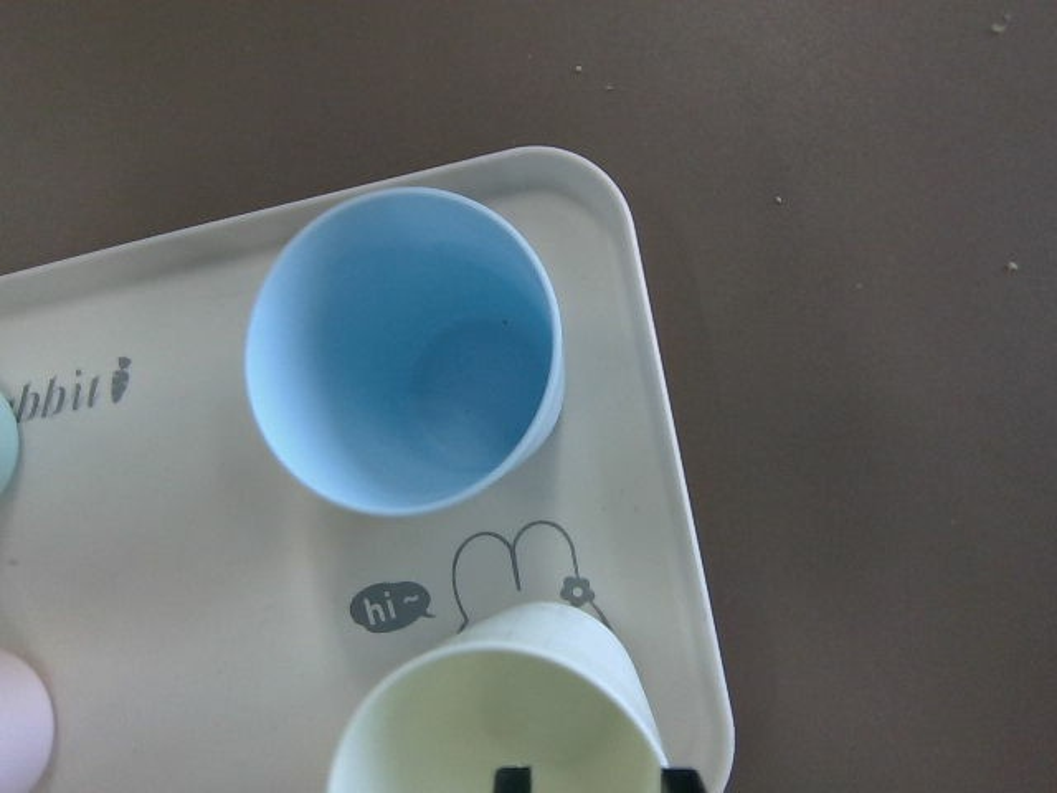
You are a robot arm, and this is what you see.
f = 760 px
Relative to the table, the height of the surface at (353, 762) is six centimetres.
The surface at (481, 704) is two centimetres above the table.
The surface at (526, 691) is two centimetres above the table.
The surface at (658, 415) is zero centimetres above the table.
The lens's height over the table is twenty-five centimetres.
